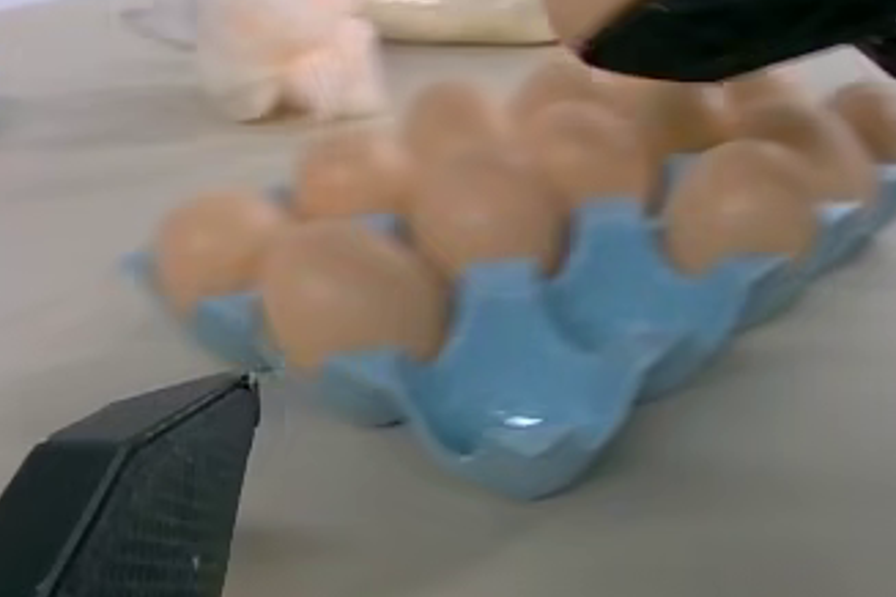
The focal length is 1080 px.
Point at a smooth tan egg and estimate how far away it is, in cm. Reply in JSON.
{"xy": [343, 291], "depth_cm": 23.5}
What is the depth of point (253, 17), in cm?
45.9
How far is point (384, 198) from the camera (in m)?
0.29
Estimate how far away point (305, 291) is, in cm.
23.4
